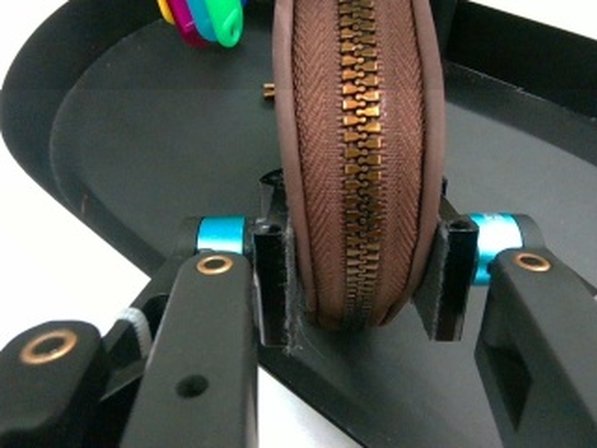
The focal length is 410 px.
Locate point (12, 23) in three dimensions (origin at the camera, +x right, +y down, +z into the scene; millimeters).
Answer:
(-167, -117, 243)

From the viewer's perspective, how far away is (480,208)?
14.4 centimetres

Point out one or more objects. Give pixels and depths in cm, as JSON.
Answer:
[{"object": "black oval tray", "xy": [153, 140], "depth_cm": 17.9}, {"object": "brown zippered pouch", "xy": [355, 140], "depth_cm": 7.4}]

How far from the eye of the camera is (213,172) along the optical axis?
0.546 ft

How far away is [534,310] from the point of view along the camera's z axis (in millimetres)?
61

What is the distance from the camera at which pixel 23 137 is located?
16.3 cm

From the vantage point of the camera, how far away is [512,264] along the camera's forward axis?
0.240ft

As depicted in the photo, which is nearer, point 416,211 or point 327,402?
point 416,211

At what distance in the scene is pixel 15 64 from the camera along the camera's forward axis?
0.563 ft

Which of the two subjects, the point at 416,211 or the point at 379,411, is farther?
the point at 379,411

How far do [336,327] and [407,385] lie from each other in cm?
3.7

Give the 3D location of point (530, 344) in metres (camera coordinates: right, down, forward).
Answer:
(0.035, 0.018, 0.060)

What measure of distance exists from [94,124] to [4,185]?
4.5 centimetres

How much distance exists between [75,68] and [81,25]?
2.0cm

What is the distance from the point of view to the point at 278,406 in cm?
12.0

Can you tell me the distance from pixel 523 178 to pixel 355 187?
103mm

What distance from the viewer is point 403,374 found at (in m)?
0.12
